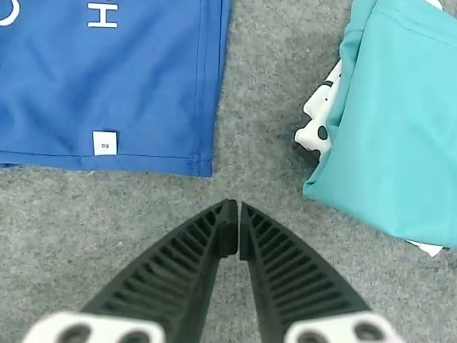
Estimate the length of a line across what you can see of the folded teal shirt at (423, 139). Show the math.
Real size: about 16.2 cm
Endpoints: (398, 237), (455, 18)
Size in the image = sqrt((455 - 398)^2 + (237 - 18)^2) = 226 px
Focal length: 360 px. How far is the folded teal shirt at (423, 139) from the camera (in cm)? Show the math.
Distance = focal length * real size / size in the image = 360 * 16.2 / 226 = 25.8 cm
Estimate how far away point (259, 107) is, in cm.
28.1
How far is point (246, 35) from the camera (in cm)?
28.3
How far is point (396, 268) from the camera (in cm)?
30.1
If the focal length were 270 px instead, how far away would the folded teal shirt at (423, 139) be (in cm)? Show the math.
Distance = focal length * real size / size in the image = 270 * 16.2 / 226 = 19.4 cm
